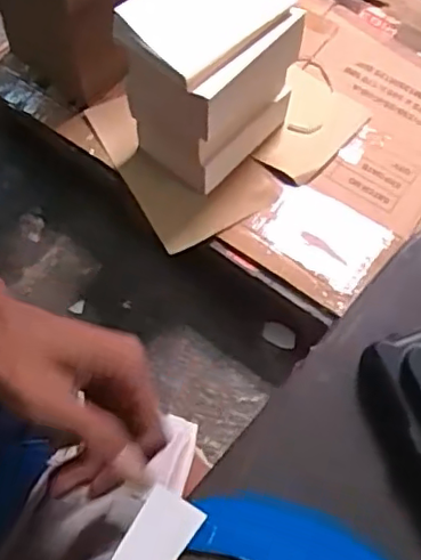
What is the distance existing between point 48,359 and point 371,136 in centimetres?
100.7

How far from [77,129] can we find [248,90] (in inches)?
12.65

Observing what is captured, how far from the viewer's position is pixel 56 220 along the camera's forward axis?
1.302 meters

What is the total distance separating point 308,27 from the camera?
1327 mm

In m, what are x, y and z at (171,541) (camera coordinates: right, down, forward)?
(-0.017, 0.120, 0.309)

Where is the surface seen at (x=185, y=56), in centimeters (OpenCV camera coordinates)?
(-3.4, -31.5, 94.3)

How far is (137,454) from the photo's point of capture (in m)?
0.343

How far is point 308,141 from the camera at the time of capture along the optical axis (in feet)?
3.976

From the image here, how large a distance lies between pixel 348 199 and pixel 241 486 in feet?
2.955

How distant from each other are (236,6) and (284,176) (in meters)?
0.302

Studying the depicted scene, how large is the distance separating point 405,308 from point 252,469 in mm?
121

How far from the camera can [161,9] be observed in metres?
0.962

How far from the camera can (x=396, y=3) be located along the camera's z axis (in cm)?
138.6

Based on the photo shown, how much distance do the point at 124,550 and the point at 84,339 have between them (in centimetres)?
11.1

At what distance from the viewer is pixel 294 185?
116.5 centimetres

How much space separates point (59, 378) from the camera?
0.340 metres

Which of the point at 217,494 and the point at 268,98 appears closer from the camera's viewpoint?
the point at 217,494

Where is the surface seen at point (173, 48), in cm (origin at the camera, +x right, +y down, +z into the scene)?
(-5.0, -32.7, 94.4)

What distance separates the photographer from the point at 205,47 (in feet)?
3.111
